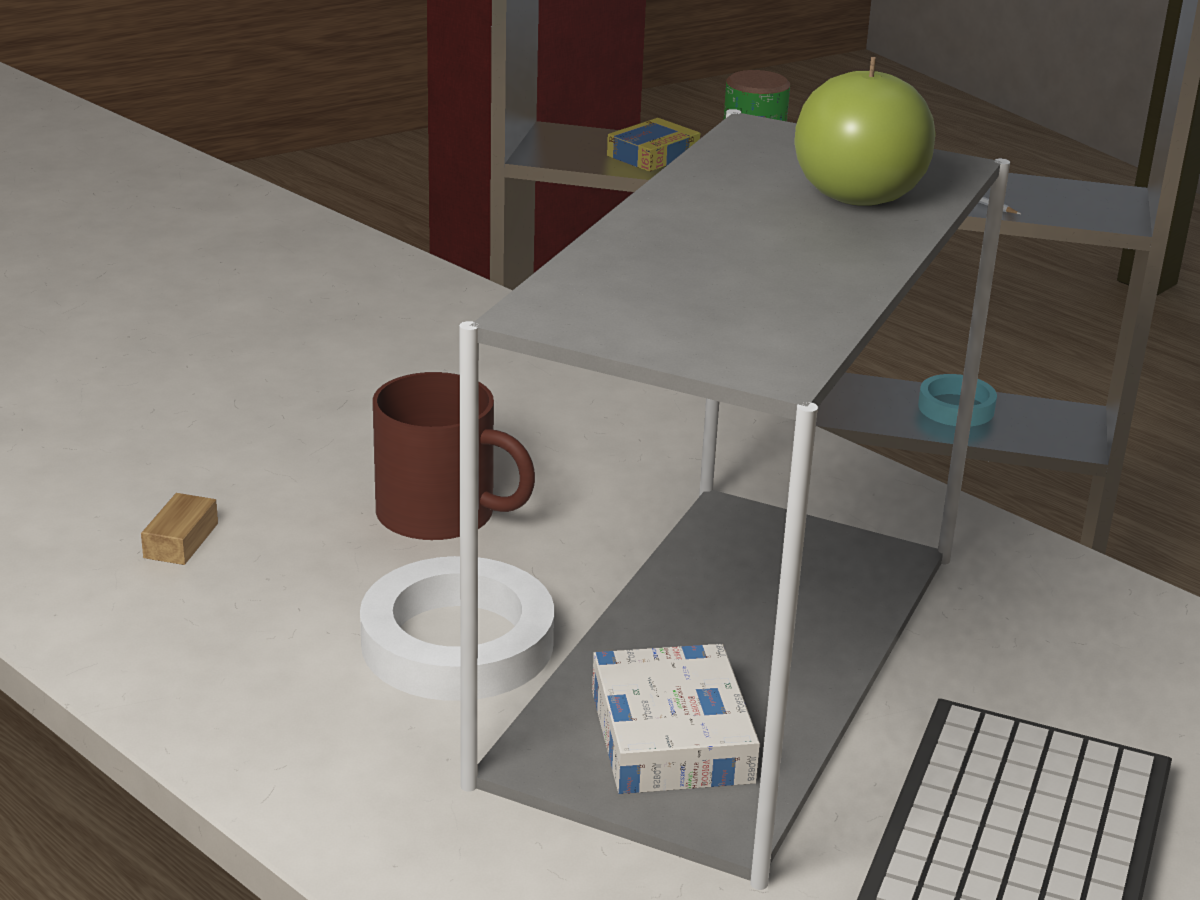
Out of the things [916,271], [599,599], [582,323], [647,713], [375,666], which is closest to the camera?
[582,323]

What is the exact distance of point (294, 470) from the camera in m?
1.290

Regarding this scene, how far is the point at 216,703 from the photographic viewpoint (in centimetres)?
106.3

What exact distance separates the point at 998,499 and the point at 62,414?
5.661ft

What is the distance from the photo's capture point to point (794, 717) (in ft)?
3.470

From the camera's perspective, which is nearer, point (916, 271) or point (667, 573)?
point (916, 271)

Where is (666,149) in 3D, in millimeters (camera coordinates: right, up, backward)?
(78, 354, -2224)

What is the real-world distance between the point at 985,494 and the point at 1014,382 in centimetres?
38.1

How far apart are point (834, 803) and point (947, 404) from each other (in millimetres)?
1360

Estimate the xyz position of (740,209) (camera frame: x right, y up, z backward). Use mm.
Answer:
(75, 128, -1008)

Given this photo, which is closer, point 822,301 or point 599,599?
point 822,301

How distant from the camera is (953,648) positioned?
1134 millimetres

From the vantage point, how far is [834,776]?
1026 millimetres

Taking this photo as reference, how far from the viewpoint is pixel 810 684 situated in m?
1.085

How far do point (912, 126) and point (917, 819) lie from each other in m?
0.358

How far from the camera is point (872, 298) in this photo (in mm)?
915

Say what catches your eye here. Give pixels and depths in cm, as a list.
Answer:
- mug [433,457]: 118.9 cm
- box [673,719]: 100.6 cm

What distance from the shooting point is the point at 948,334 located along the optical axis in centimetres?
325.0
